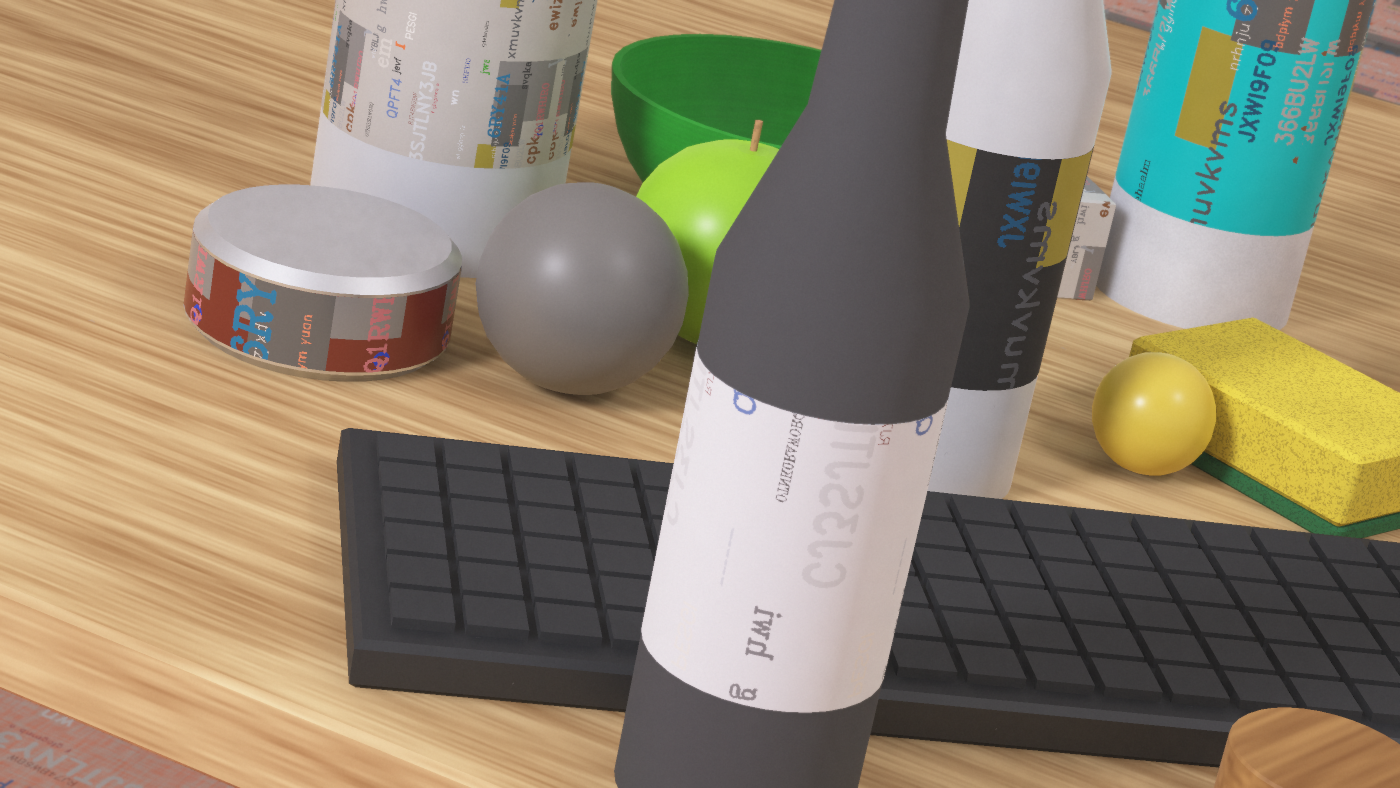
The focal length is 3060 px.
Which of the sponge at pixel (x=1295, y=427) and the keyboard at pixel (x=973, y=629) is at the greater distance from the camera?
Answer: sponge
From where the camera stands, is pixel (x=770, y=240) or the can at pixel (x=322, y=282) closer?
Answer: pixel (x=770, y=240)
Of pixel (x=1151, y=703) and pixel (x=1067, y=280), which sits deeper in the scene?
Answer: pixel (x=1067, y=280)
depth check: the ball at pixel (x=582, y=288) beyond pixel (x=837, y=592)?
Answer: Yes.
What depth would a depth sensor at the camera report for pixel (x=1047, y=407)? I need it in m. No need to be exact.
Answer: 1.03
Given 2 m, is pixel (x=1316, y=314) nearer the camera than that?
Answer: Yes.
Estimate depth: pixel (x=942, y=645). I need it in m. No need to be exact.
Answer: 0.82
